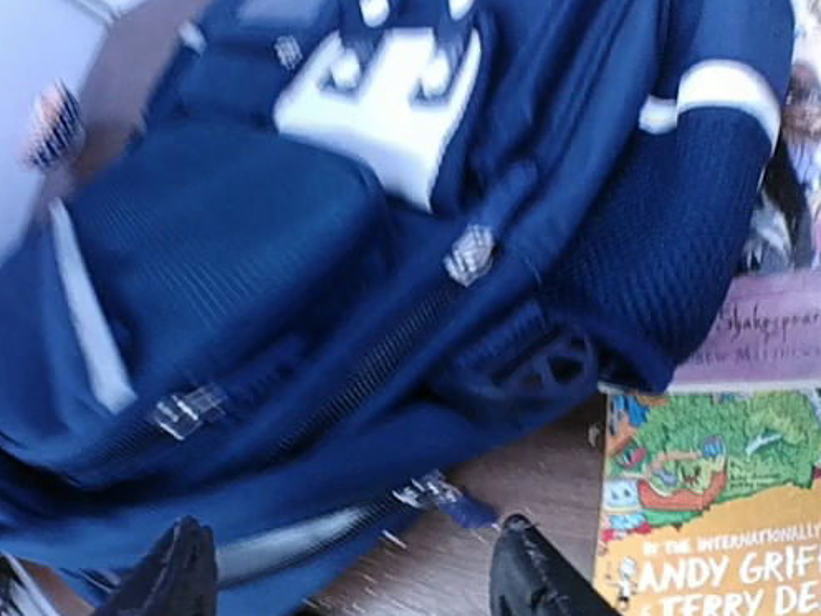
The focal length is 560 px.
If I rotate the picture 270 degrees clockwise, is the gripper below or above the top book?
below
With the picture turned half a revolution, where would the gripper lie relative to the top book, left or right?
right
